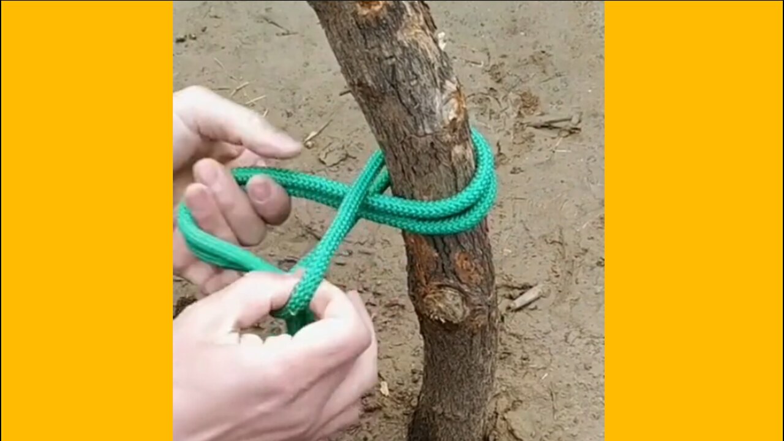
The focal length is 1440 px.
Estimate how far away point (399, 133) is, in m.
0.900
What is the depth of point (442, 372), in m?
1.098
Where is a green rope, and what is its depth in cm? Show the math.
Pixel: (347, 218)
Opposite edges: (199, 258), (495, 183)
Span in pixels = √((495 - 199)² + (258 - 183)²) = 305 px
Real span ≈ 20.0 cm
Distance = focal length × real span / span in pixels = 1440 × 20.0 / 305 = 94.4 cm
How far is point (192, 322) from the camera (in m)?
0.892
